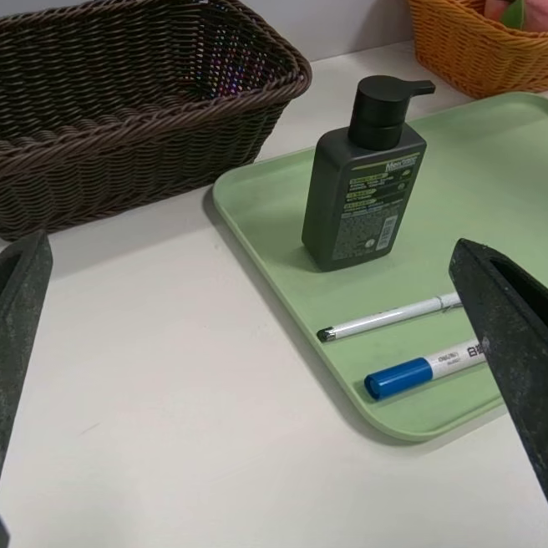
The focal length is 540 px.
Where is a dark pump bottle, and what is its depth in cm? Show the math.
Pixel: (367, 155)
Edges: (313, 165), (413, 181)
Span in the image = √((413 - 313)² + (181 - 165)²) = 101 px
True span ≈ 6.7 cm
Distance from the camera = focal length · true span / span in the image = 540 · 6.7 / 101 = 35.8 cm
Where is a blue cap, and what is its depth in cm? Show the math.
Pixel: (400, 377)
Edges: (367, 389), (430, 366)
Span in the image = √((430 - 367)² + (389 - 366)²) = 67 px
True span ≈ 4.1 cm
Distance from the camera = focal length · true span / span in the image = 540 · 4.1 / 67 = 33.0 cm
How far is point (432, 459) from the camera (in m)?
0.302
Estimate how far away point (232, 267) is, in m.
0.402
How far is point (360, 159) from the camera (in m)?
0.325
